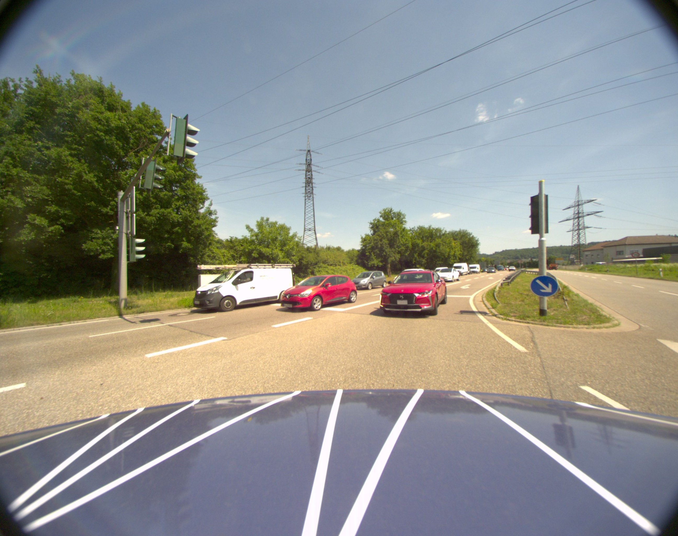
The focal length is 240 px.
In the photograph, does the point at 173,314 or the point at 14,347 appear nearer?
the point at 14,347

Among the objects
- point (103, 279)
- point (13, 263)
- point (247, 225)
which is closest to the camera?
point (13, 263)

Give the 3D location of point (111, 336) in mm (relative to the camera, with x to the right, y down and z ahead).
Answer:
(-6832, 1969, 7096)

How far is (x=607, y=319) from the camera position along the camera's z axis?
664 centimetres

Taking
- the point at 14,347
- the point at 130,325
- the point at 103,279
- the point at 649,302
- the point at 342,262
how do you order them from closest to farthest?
the point at 14,347 < the point at 130,325 < the point at 649,302 < the point at 103,279 < the point at 342,262

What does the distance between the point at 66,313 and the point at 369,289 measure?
58.1ft

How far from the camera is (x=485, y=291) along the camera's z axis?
15149 mm

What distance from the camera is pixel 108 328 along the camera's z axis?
8.42 metres

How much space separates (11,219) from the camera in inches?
483

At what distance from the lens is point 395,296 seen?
27.5 ft

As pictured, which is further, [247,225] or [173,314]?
[247,225]

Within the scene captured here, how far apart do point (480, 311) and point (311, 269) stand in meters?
26.0

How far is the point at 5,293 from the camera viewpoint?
1385 centimetres

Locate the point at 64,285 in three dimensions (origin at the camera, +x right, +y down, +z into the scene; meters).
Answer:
(-18.86, 1.01, 16.27)

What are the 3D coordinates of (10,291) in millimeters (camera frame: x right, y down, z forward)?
(-19378, 1240, 13964)

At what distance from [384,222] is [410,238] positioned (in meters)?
6.10

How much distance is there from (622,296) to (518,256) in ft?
160

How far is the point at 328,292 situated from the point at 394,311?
9.55 feet

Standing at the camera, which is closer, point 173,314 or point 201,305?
point 201,305

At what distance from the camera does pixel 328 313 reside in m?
9.69

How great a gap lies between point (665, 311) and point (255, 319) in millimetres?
14518

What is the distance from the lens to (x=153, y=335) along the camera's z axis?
7083 millimetres

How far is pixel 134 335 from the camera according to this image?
712 centimetres
